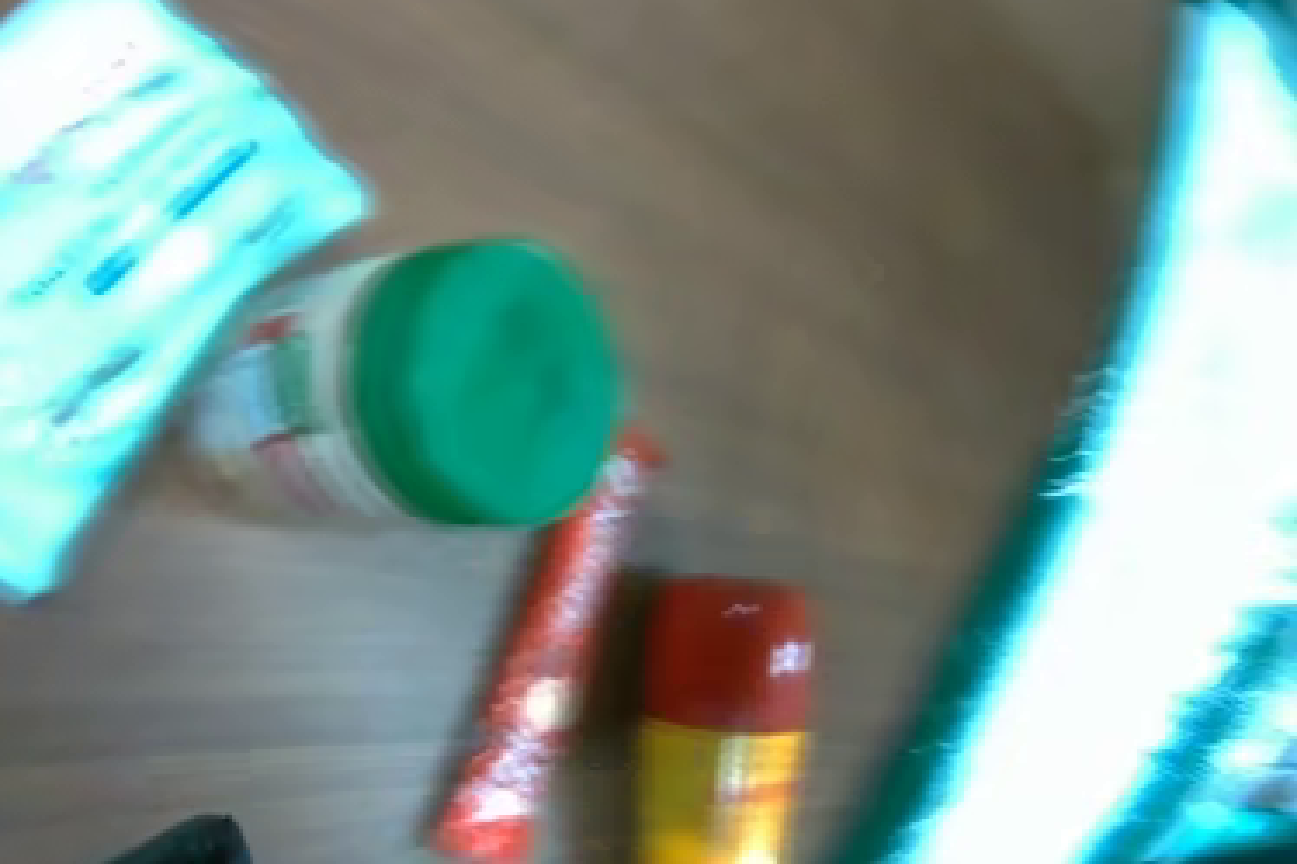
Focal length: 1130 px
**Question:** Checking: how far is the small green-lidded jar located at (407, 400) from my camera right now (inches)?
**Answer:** About 9.1 inches from the camera.

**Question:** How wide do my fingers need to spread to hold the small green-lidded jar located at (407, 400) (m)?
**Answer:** 0.058 metres or so.

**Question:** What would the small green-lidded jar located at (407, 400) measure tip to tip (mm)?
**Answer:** Around 95 millimetres, longest side.

